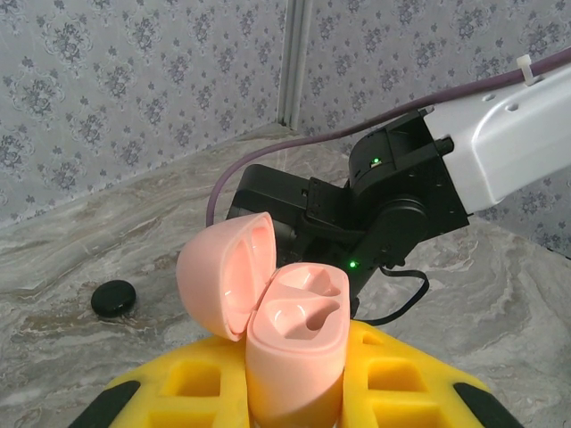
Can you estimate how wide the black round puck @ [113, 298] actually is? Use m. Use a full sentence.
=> The estimated width of the black round puck @ [113, 298] is 0.050 metres.
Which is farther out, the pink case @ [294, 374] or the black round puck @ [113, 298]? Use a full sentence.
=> As for the pink case @ [294, 374] and the black round puck @ [113, 298], the farther away is the black round puck.
